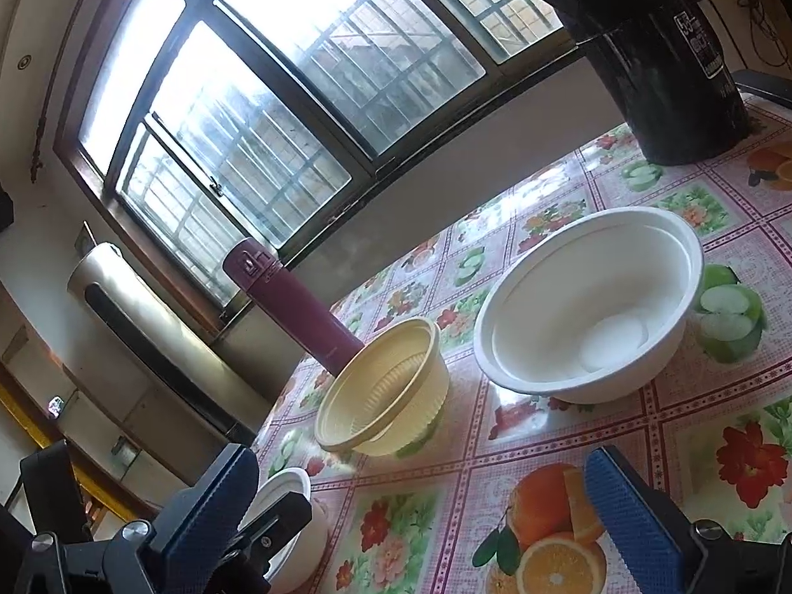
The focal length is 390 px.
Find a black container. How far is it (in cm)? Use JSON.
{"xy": [658, 60], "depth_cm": 24.8}
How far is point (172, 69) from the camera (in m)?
1.206
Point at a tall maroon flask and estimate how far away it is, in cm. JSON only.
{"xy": [259, 275], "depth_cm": 46.0}
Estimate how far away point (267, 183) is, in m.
1.584
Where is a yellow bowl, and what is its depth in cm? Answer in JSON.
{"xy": [379, 387], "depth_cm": 39.4}
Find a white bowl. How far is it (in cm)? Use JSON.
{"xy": [585, 318], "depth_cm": 26.1}
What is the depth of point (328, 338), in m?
0.508
